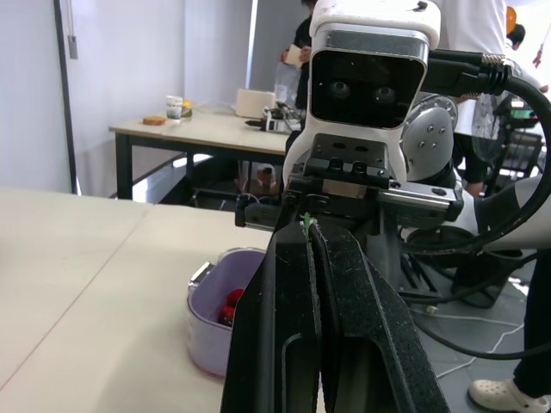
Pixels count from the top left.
the depth at the point at (334, 164), in centimeters?
14.3

please estimate depth for the point at (159, 338)
Answer in centimeters.
36.3

Estimate depth: the point at (342, 257). Answer in centimeters.
7.1

How much distance separates the camera from the point at (330, 136), in centimeters?
15.4

So which is further, the point at (318, 299) or the point at (58, 64)?
point at (58, 64)

